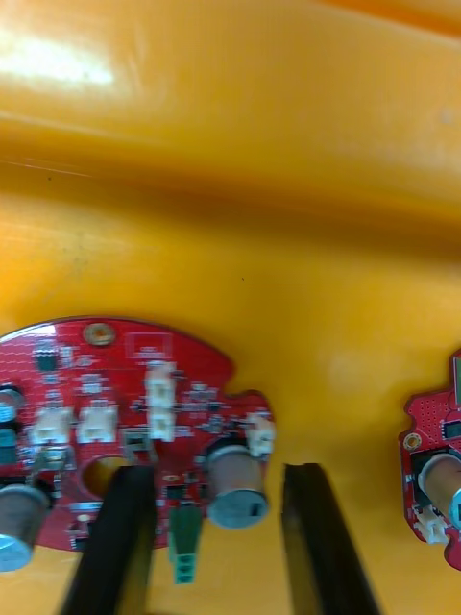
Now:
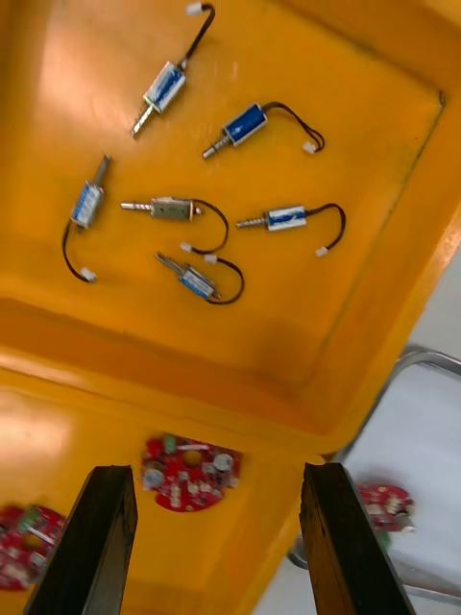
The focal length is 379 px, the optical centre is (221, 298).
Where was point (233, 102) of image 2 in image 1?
out of view
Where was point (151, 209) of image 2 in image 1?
out of view
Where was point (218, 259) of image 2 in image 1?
out of view
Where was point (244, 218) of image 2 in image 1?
out of view
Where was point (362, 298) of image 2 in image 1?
out of view
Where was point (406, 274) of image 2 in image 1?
out of view
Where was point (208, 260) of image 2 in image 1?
out of view
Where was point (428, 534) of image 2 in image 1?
out of view
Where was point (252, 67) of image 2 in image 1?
out of view
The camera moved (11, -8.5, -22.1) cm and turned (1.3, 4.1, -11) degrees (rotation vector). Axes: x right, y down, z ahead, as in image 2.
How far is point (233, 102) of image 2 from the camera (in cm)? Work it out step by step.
Match in image 1: out of view, so can't triangulate
Depth by eye ≈ 27.2 cm
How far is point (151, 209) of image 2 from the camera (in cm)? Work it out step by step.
Match in image 1: out of view, so can't triangulate
Depth by eye ≈ 27.8 cm
